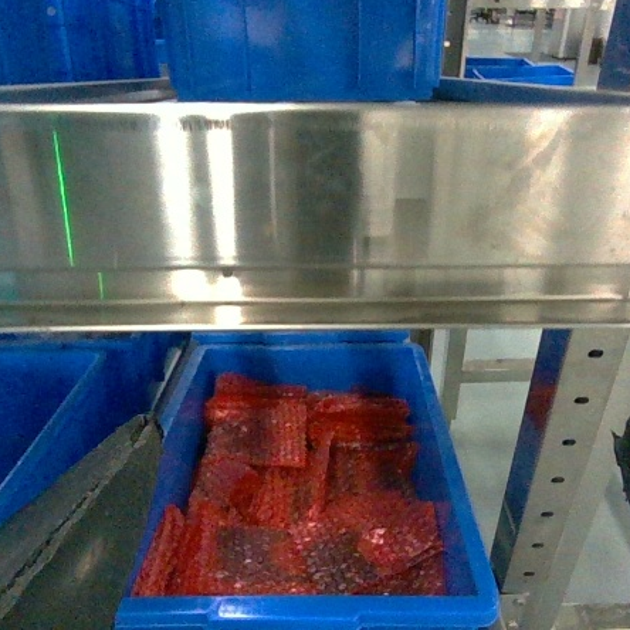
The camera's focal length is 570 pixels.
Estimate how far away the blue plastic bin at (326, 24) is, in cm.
66.0
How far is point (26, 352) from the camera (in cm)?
88.2
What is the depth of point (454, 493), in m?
0.586
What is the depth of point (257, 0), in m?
0.646
